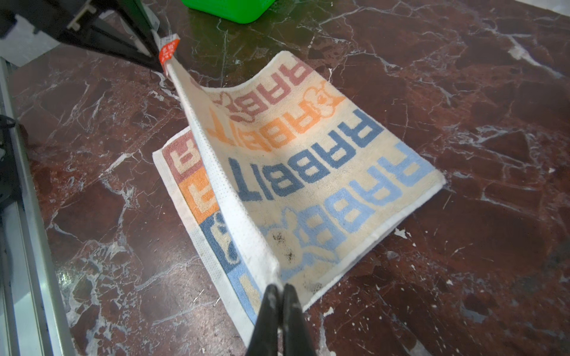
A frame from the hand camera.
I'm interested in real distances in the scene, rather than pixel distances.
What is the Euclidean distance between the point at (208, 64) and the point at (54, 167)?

276 mm

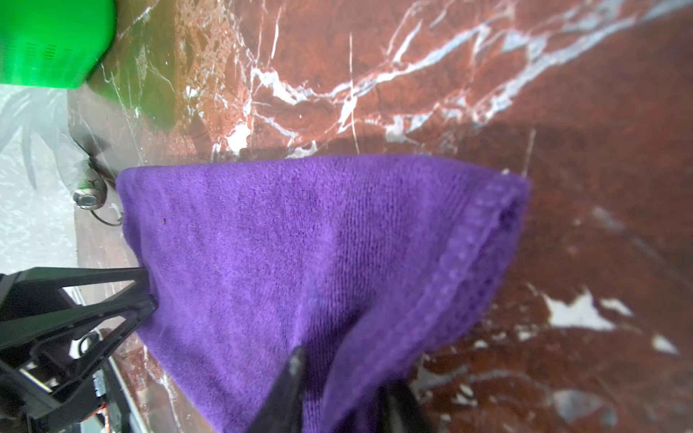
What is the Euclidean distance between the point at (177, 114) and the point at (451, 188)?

204 mm

